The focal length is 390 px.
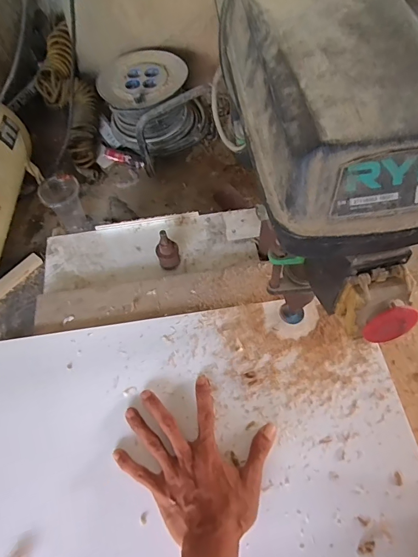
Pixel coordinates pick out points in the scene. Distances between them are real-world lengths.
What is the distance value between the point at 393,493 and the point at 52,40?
1.221 metres

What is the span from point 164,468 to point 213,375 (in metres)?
0.124

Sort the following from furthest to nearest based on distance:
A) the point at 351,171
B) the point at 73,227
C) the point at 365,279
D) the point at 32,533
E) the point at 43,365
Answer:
the point at 73,227 > the point at 43,365 > the point at 32,533 > the point at 365,279 > the point at 351,171

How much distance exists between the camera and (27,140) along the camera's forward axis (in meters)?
0.953

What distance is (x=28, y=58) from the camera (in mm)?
1126

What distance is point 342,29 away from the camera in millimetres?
282

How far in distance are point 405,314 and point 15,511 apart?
459mm

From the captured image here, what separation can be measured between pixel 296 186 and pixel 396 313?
0.400 ft

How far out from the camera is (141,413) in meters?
0.490

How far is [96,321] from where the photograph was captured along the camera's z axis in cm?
56.9

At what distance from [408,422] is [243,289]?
272 millimetres

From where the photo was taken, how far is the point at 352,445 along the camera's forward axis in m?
0.467

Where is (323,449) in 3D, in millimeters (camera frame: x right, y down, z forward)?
(136, 203, 466)

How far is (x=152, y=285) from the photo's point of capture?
594 mm

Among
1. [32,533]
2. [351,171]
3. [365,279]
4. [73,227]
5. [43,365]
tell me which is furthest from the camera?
[73,227]

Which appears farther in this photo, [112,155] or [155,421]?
[112,155]

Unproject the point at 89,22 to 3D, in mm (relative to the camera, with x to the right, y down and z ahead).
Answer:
(-305, -651, 1002)

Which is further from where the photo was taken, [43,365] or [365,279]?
[43,365]

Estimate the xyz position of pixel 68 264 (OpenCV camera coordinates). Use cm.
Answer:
(-23.1, -2.3, 64.6)

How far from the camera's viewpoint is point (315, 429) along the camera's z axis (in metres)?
0.478

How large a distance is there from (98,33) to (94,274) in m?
0.739

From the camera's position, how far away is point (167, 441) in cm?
46.8

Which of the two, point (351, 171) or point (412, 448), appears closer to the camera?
point (351, 171)
